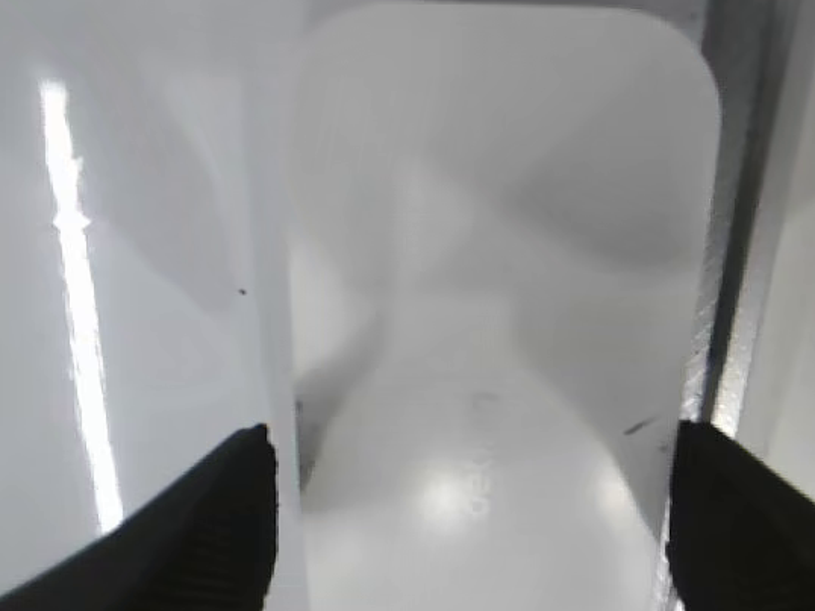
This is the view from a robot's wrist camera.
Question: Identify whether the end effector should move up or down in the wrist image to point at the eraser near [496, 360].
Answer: up

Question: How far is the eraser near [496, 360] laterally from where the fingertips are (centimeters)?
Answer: right: 0.4

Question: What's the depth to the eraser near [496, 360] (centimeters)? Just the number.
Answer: 10.6

